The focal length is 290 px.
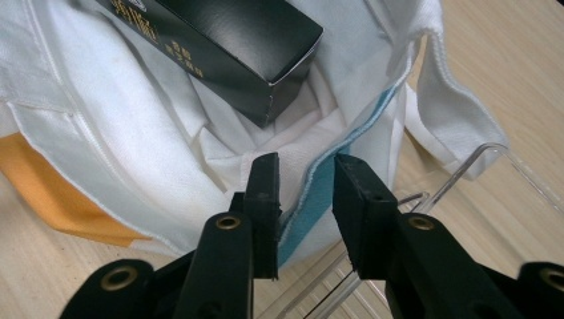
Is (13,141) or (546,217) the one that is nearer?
(13,141)

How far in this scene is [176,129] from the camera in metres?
0.15

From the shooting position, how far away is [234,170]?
134mm

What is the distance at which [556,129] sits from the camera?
0.781 ft

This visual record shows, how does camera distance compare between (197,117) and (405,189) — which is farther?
(405,189)

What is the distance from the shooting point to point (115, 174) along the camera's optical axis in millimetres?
142

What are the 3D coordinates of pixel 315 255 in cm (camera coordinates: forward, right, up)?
(17.2, 2.0, -5.8)

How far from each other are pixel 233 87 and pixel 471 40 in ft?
0.75

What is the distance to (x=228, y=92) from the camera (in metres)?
0.17

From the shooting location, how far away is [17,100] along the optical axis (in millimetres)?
126

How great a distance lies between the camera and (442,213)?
19.6 centimetres

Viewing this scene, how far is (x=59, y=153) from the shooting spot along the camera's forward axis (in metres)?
0.13

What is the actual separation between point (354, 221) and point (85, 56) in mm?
181

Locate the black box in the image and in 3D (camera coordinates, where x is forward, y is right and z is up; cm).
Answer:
(226, 40), at (14.4, -2.7, 5.9)

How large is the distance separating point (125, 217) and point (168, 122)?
0.172 ft

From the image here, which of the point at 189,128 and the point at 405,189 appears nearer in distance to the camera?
the point at 189,128

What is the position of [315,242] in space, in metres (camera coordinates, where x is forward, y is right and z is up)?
(0.123, 0.015, -0.036)

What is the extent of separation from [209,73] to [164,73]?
1.50 inches
